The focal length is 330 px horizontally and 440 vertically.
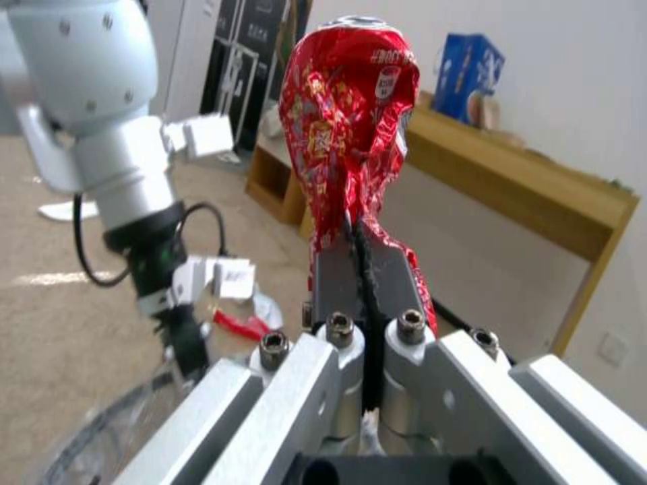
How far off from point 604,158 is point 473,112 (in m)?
0.594

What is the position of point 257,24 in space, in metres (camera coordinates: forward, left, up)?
(3.118, 0.637, 1.555)

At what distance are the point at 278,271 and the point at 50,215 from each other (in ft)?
2.835

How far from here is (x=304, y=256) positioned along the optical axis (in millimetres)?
1821

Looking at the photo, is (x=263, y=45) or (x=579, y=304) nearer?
(x=579, y=304)

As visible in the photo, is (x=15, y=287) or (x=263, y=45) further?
(x=263, y=45)

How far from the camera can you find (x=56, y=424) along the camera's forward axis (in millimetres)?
629

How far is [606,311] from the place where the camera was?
1.528 meters

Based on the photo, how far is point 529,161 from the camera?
133.0 centimetres

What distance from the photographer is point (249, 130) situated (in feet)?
10.640

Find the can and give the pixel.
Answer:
(346, 122)

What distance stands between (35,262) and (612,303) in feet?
7.412

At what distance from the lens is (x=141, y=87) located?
270 mm

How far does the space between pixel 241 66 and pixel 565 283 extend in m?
2.810

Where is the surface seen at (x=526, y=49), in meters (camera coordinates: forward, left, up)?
(1.634, -1.012, 0.724)

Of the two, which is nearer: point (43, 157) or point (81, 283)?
point (43, 157)

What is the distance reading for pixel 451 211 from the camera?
1897 mm

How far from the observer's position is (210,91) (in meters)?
3.025
